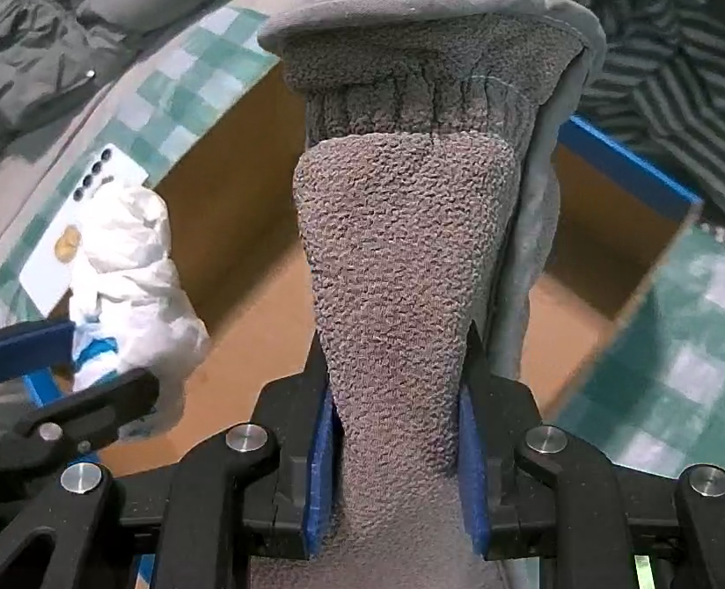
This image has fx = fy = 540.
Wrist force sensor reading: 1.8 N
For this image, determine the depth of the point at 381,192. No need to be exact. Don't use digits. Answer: ten centimetres
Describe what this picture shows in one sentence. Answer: A black gripper with blue pads holds a grey textured fabric item above an open cardboard box on a green and white checked cloth, with a crumpled white bundle to the left.
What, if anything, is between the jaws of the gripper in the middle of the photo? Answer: It is holding a grey, textured fabric item.
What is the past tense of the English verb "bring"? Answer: Brought
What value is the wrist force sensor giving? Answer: 1.8 N
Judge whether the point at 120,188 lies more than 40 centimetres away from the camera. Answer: nope
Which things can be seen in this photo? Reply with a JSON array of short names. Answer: ["grey textured fabric item", "black and blue gripper jaws", "open cardboard box", "crumpled white bundle", "green and white checked cloth", "white card with dark dots", "dark striped fabric"]
